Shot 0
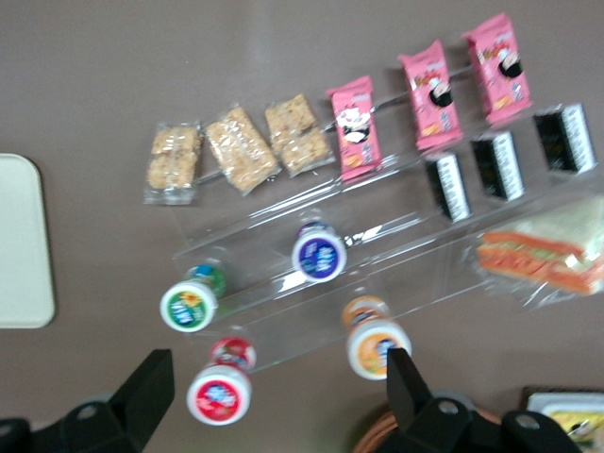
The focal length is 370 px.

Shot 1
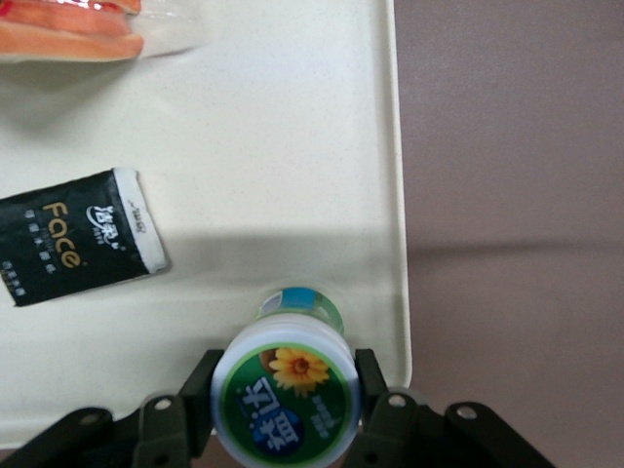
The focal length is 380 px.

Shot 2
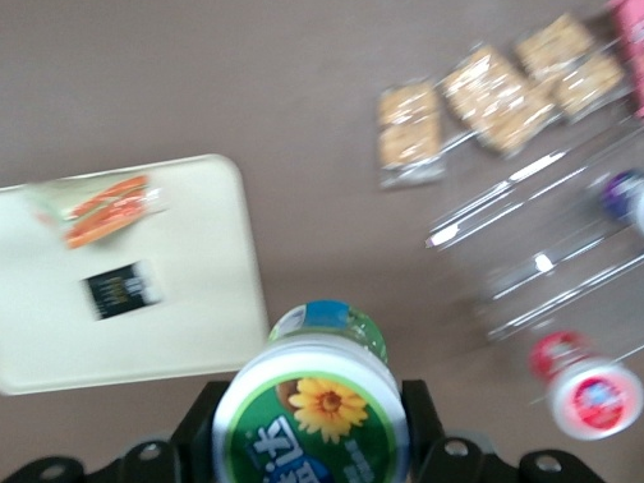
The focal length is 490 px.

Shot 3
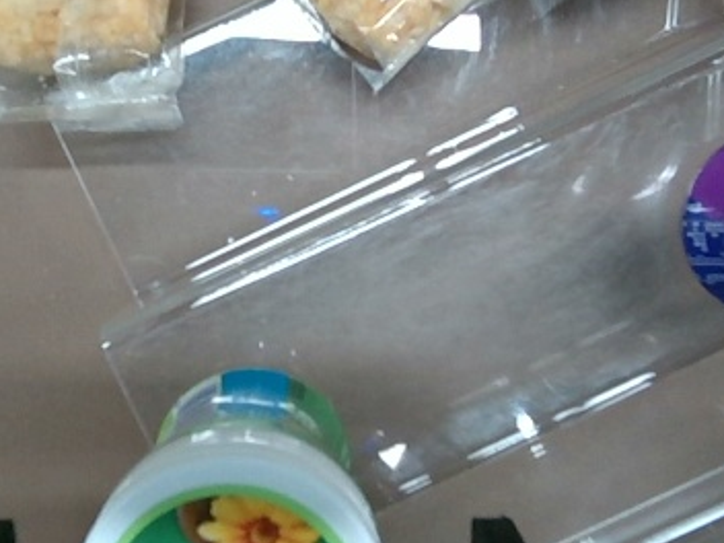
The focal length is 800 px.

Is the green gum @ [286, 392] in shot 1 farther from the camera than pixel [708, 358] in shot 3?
No
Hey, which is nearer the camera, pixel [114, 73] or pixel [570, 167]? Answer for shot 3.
Pixel [114, 73]
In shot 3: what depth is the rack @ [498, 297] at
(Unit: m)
0.306 m
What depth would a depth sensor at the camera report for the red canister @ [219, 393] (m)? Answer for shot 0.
0.341 m
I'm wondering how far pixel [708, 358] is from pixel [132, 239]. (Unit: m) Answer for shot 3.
0.224 m
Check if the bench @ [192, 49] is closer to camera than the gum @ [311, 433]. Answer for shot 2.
No
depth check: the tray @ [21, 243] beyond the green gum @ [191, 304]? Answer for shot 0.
Yes
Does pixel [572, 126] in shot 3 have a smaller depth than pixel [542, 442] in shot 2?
Yes
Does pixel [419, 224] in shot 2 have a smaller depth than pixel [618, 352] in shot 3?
No
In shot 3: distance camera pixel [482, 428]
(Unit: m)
0.308 m
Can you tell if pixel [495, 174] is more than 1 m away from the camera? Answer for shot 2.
No
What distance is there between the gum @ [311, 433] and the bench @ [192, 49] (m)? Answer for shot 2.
0.538 m
